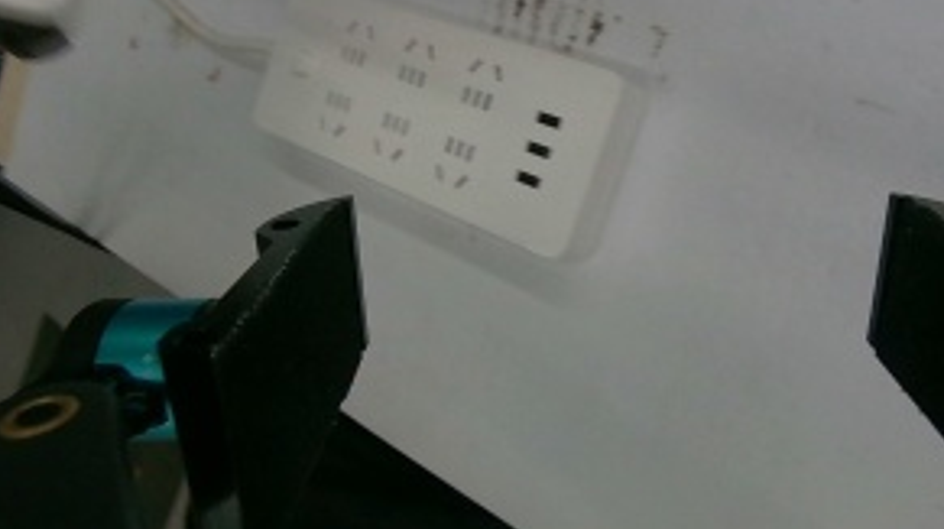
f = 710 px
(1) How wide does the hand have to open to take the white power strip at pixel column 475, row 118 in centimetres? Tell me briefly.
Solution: Roughly 8.5 cm.
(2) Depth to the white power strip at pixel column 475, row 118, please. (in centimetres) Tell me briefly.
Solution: Maybe 33.5 cm.
